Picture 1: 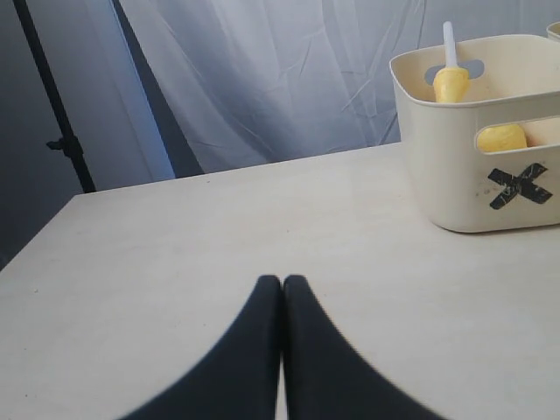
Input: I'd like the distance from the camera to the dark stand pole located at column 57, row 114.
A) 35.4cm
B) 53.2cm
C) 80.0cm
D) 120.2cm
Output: C
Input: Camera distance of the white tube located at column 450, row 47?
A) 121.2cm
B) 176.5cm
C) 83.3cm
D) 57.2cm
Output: D
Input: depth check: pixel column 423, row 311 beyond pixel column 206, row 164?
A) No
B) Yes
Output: A
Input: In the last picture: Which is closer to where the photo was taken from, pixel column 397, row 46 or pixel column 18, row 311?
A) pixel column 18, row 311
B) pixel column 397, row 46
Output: A
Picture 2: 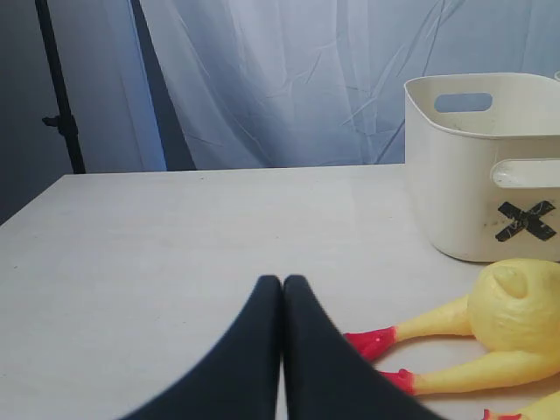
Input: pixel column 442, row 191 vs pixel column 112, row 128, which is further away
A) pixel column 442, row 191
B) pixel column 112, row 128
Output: B
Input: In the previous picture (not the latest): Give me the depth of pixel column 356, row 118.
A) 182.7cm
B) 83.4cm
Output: B
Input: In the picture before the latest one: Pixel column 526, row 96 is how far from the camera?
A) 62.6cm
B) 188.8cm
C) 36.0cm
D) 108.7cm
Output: C
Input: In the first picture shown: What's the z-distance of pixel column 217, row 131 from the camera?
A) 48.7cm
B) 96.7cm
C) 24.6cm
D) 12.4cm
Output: B
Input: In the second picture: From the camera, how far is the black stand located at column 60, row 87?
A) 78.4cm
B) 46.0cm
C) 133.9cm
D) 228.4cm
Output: A
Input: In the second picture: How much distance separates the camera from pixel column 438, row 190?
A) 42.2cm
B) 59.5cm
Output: A
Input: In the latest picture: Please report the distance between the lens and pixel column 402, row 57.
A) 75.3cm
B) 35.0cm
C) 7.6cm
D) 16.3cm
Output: A
